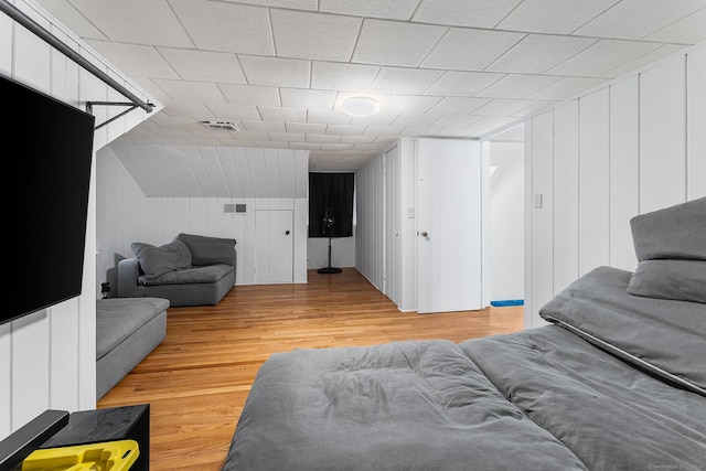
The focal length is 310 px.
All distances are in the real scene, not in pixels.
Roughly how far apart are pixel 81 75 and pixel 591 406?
9.10 feet

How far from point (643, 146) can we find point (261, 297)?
4.74 meters

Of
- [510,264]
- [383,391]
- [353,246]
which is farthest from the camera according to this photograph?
[353,246]

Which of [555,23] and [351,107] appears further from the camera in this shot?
[351,107]

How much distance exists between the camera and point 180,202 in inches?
216

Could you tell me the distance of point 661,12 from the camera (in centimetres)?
154

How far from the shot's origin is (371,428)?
916mm

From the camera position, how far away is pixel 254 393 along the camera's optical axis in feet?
3.76

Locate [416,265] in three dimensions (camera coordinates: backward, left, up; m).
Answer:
(-4.22, -0.87, -0.41)

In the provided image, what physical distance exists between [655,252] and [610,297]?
32 centimetres

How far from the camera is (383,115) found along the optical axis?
315cm

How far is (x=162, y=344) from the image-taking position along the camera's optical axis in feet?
10.2

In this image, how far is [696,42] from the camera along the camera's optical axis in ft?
5.95

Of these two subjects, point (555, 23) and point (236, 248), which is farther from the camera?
point (236, 248)

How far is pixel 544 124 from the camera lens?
2996 mm

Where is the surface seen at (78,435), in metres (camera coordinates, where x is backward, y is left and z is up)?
(-1.12, 1.01, -0.73)

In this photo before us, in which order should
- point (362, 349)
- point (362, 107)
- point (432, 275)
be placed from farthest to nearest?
point (432, 275), point (362, 107), point (362, 349)

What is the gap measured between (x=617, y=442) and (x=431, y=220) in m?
3.49

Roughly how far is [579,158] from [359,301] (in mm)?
3253

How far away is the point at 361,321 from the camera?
3811mm

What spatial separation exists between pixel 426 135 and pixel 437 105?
1132mm

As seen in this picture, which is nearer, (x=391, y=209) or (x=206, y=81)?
(x=206, y=81)

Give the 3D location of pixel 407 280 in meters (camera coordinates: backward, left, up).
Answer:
(-4.25, -0.76, -0.63)
